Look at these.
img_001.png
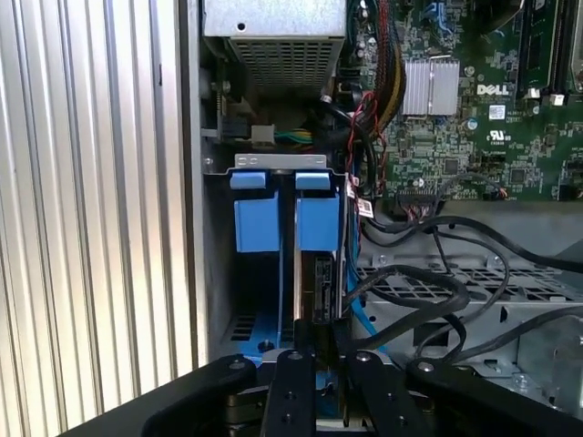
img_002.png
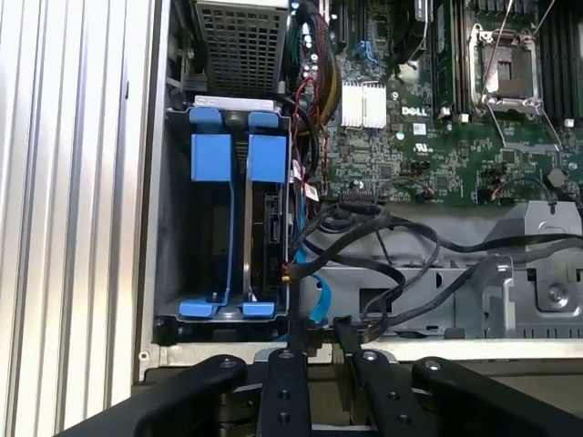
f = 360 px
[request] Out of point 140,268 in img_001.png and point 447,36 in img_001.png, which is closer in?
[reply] Point 447,36 in img_001.png
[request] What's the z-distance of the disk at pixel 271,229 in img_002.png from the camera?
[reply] Roughly 20.1cm
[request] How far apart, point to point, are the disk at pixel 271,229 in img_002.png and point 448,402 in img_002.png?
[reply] Roughly 12.4cm
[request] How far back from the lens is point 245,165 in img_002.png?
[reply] Roughly 21.9cm
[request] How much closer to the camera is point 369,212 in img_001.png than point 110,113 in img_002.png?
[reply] 7.9cm
